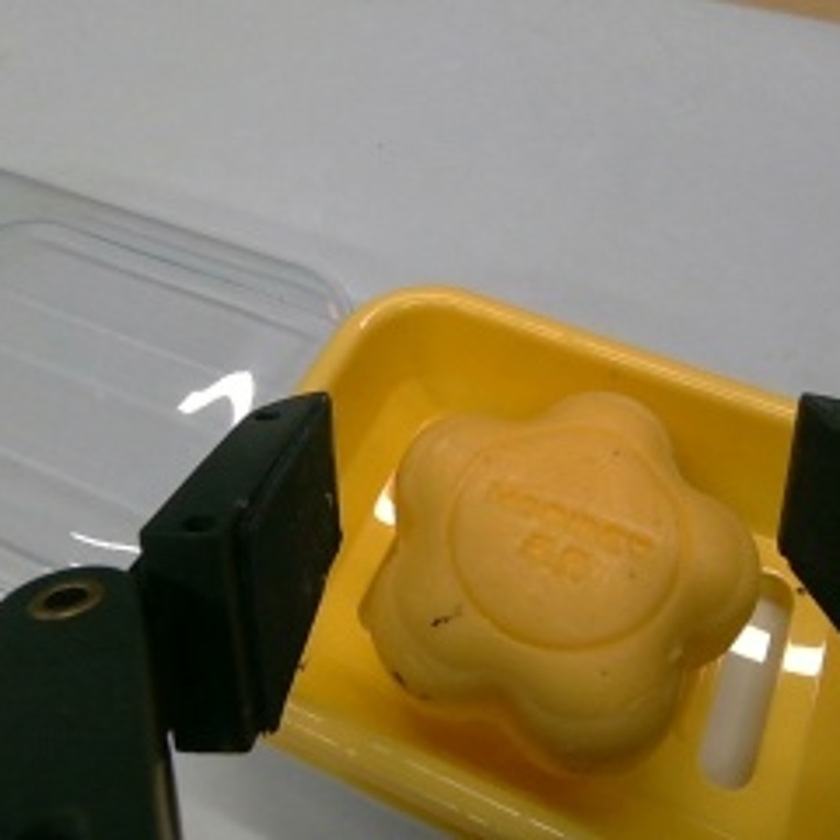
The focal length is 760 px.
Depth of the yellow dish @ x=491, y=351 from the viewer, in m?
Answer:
around 0.160 m
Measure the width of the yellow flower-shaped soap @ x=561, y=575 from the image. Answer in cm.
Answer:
around 6.0 cm
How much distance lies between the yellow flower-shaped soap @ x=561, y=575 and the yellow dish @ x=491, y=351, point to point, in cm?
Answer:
around 5.9 cm
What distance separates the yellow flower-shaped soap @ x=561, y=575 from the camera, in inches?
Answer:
around 4.6 in
